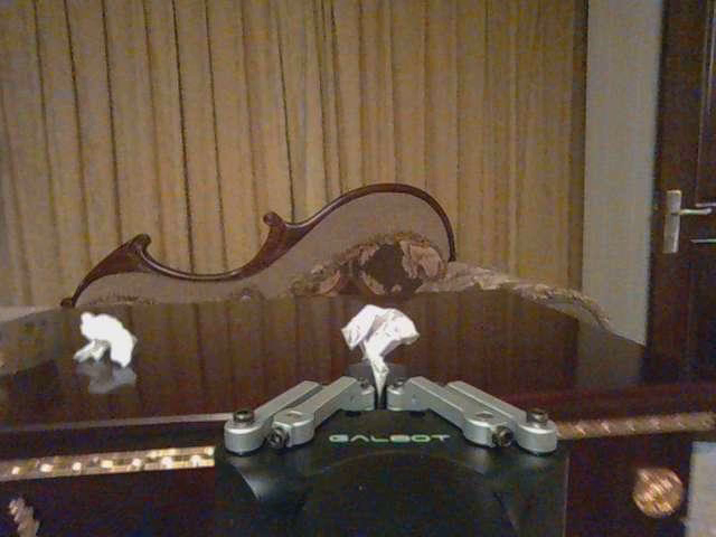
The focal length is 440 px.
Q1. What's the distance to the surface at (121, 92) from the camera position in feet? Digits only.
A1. 7.4

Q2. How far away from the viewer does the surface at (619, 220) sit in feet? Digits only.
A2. 6.3

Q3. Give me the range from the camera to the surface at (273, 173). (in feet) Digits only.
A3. 7.8

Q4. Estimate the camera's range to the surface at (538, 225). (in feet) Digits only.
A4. 8.5

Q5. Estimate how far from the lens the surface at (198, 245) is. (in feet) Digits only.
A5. 7.9

